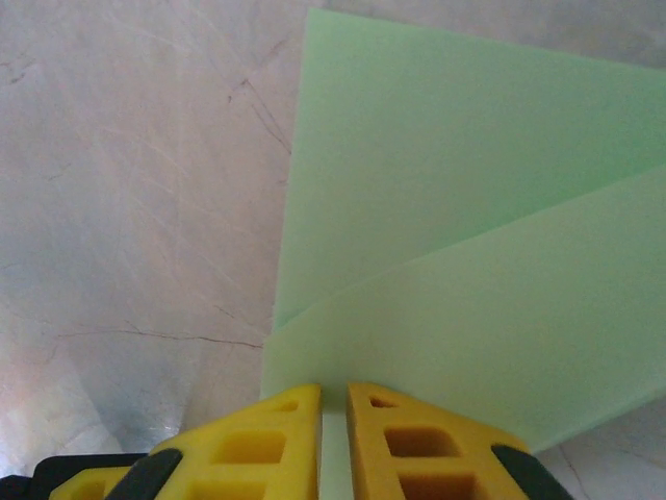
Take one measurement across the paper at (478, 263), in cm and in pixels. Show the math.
Real size: about 6.0 cm
Opposite edges: (459, 412), (508, 45)
Size in pixels = sqrt((508 - 459)^2 + (412 - 45)^2) = 370 px
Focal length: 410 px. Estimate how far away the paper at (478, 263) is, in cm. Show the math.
Depth = focal length * real size / size in pixels = 410 * 6.0 / 370 = 6.6 cm
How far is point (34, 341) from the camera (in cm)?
18.3
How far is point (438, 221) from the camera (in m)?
0.07
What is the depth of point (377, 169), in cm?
6.7
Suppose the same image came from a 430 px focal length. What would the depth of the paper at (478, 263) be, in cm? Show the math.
Depth = focal length * real size / size in pixels = 430 * 6.0 / 370 = 7.0 cm
